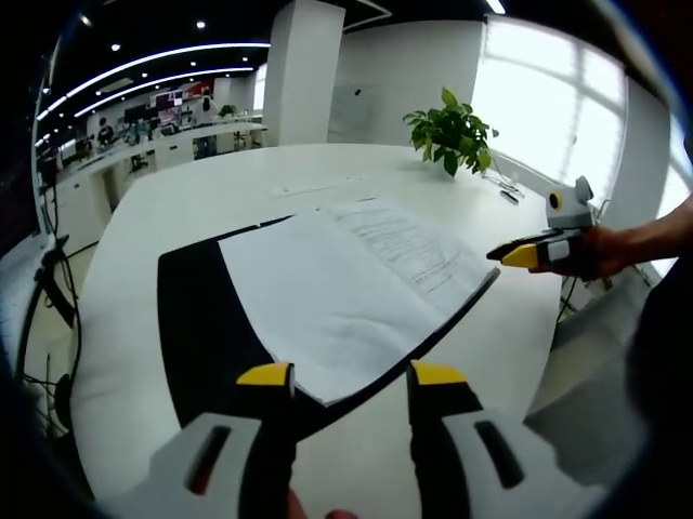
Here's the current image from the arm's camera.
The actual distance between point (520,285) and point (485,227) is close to 22.2cm.
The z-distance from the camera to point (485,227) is 50.3cm.
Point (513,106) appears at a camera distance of 146.0cm.
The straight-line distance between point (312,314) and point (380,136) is 315.7cm.
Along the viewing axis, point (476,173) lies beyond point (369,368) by 96.0cm.
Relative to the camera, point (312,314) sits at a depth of 23.8cm.
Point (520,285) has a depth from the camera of 32.7cm.
